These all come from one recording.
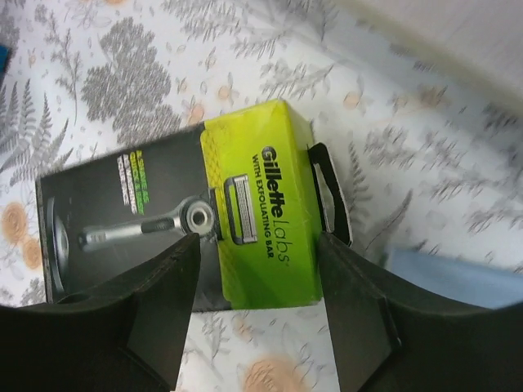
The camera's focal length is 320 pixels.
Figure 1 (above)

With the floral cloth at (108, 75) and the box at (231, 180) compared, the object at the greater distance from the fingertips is the floral cloth.
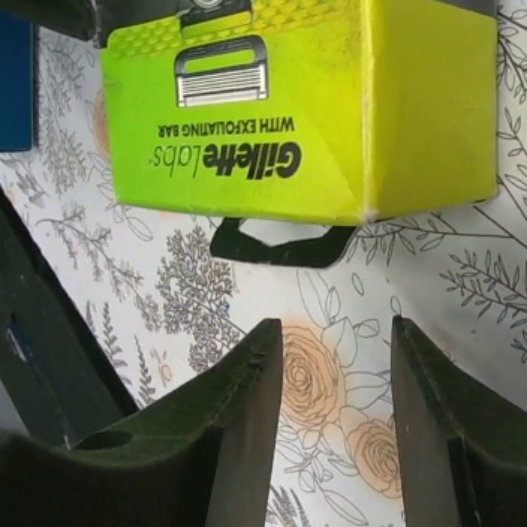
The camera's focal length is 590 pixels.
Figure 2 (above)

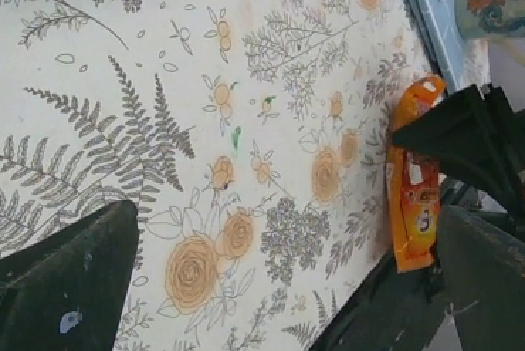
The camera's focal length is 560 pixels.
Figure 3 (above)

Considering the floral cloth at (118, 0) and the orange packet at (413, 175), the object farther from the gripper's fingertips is the orange packet.
